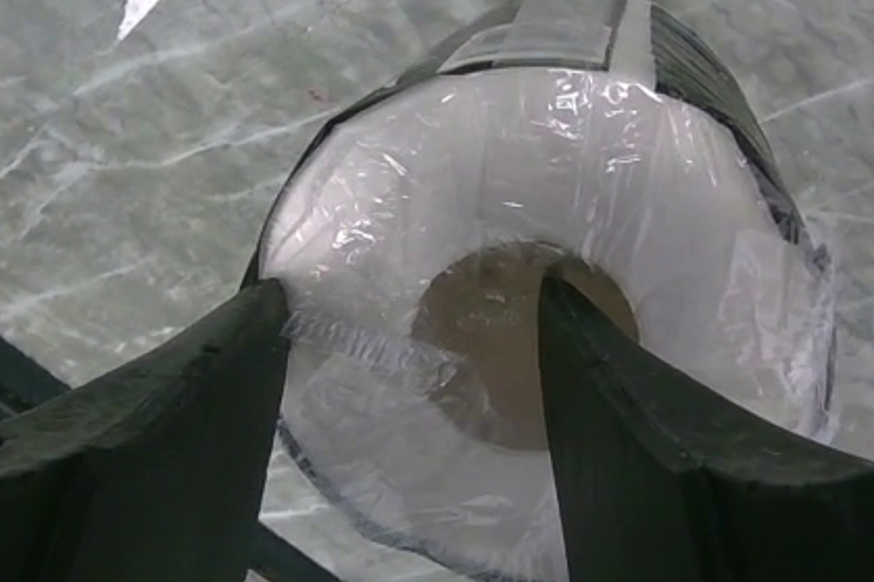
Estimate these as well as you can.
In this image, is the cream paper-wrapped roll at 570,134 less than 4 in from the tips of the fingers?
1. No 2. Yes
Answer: 2
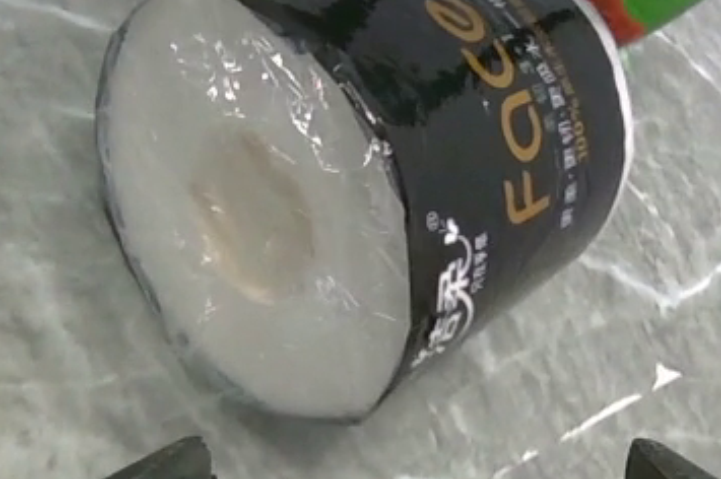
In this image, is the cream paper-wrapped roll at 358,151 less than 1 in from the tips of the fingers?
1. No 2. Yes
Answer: 1
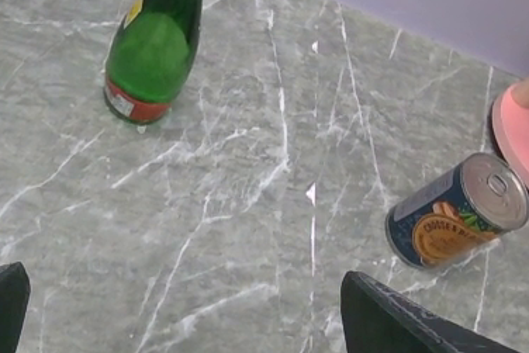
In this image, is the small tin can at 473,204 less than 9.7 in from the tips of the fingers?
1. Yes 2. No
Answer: 2
